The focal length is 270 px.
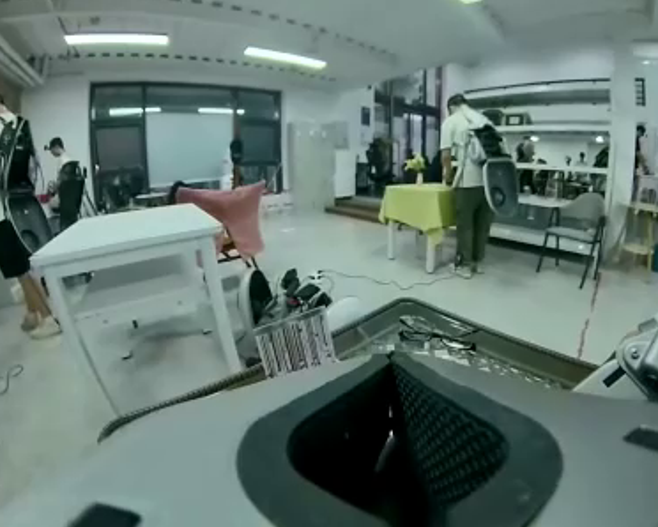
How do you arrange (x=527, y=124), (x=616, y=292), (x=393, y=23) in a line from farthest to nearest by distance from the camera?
(x=393, y=23) > (x=527, y=124) > (x=616, y=292)

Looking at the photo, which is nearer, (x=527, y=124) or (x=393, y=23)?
(x=527, y=124)

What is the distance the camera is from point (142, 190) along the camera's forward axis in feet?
13.491

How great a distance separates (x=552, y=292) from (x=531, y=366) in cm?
190.3

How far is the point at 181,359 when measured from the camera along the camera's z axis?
1.419m

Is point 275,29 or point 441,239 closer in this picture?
point 441,239

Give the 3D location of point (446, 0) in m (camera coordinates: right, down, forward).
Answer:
(1.117, -2.739, 1.797)

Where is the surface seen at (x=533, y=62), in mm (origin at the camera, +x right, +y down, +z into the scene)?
(5146, -5158, 4412)

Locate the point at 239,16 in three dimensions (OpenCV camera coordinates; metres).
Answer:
(-1.183, -2.772, 2.321)

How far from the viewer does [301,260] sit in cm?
274.0

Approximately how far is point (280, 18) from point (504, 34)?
2883mm

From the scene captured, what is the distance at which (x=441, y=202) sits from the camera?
196.9 centimetres

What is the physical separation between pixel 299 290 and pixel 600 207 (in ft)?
8.387

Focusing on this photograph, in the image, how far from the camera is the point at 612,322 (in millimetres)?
1156

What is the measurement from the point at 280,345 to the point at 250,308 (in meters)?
1.127

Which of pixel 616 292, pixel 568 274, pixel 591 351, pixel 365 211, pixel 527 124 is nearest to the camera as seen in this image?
pixel 591 351

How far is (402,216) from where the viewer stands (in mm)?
2279

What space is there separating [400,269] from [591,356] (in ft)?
5.345

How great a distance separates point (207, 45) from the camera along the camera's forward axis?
10.125 feet

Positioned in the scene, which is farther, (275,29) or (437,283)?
(275,29)

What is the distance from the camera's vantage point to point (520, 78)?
193.96 inches

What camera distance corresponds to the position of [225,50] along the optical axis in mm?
3327

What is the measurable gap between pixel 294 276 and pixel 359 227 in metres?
2.716
